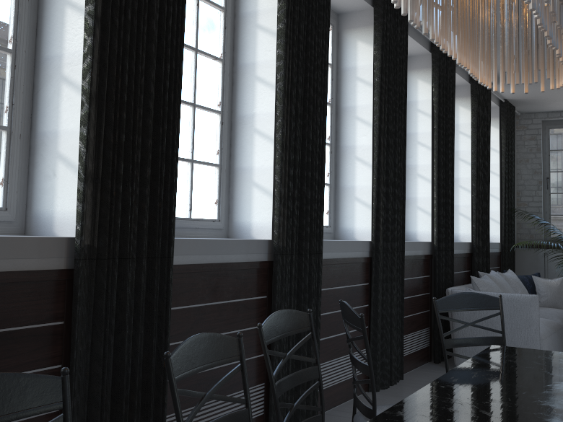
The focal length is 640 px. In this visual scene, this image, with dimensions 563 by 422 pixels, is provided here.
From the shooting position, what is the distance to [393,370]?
18.0 ft

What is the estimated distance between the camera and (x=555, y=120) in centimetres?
1019

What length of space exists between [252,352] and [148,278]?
3.58ft

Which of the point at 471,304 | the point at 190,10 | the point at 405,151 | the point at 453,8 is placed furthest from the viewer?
the point at 405,151

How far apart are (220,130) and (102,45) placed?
145 cm

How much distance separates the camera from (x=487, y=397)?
225cm

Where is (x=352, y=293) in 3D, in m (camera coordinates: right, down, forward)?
(0.55, 0.64, 5.00)

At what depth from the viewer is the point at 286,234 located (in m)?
4.03

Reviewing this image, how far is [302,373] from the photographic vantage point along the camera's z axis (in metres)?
2.53

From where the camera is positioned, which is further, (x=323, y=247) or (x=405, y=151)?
(x=405, y=151)

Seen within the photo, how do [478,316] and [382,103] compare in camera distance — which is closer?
[382,103]

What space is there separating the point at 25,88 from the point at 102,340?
1.18 metres

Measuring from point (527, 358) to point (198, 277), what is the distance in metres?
1.66

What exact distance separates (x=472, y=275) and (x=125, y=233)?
6.02 metres

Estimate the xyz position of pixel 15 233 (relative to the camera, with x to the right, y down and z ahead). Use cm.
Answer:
(-117, 10, 283)

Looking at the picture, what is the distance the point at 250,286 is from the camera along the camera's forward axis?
3797 mm

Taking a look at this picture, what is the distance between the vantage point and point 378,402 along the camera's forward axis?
16.1 ft

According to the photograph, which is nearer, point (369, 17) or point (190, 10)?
point (190, 10)

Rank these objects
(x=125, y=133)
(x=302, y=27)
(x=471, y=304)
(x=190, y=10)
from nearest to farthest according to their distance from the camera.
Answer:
(x=125, y=133) < (x=471, y=304) < (x=190, y=10) < (x=302, y=27)

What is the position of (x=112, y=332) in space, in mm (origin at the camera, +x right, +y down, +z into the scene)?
(-722, 516, 2757)

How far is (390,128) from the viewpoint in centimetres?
545

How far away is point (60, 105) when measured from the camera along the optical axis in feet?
9.16

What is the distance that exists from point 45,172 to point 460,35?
1.95 m
